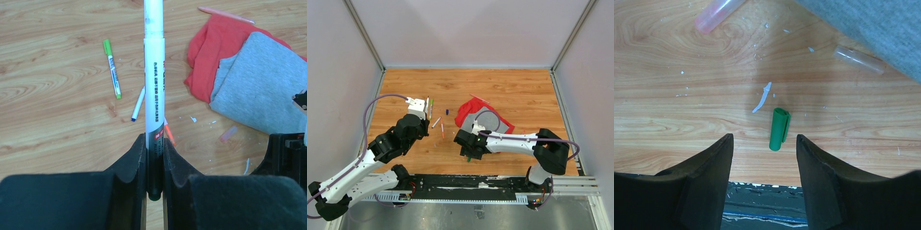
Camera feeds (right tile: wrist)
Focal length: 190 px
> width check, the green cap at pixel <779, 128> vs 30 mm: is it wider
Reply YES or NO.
NO.
